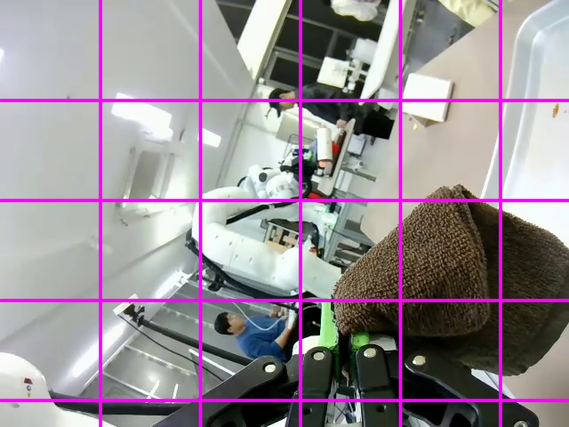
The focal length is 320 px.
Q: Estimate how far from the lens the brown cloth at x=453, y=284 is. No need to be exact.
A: 10 cm
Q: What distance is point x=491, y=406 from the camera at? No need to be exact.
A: 6 cm
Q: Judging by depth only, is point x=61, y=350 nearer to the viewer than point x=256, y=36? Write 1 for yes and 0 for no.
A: 1
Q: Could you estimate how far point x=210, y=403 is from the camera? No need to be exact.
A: 8 cm
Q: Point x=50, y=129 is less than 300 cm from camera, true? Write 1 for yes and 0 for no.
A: 1
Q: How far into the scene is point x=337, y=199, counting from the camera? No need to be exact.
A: 261 cm
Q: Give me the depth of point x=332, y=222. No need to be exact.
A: 236 cm
